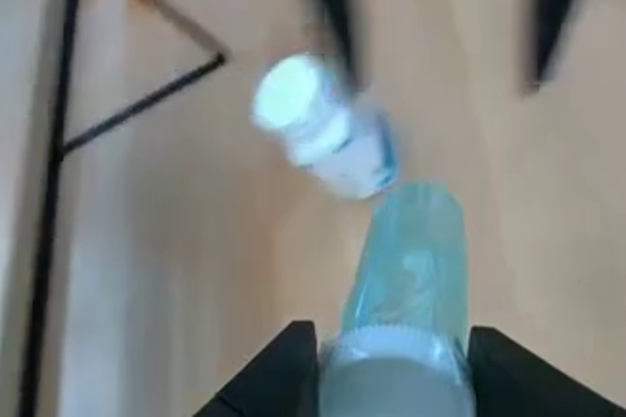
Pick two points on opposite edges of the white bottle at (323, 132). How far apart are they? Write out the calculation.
Actual size ≈ 4.3 cm
Opposite edges: (294, 162), (353, 103)
Size in the image = sqrt((353 - 294)^2 + (162 - 103)^2) = 83 px
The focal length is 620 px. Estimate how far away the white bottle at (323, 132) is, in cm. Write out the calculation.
Depth = focal length * actual size / size in the image = 620 * 4.3 / 83 = 32.1 cm
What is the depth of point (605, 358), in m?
0.27
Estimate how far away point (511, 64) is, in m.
0.34
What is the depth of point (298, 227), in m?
0.39
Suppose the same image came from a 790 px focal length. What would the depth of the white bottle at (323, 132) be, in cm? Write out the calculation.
Depth = focal length * actual size / size in the image = 790 * 4.3 / 83 = 40.9 cm
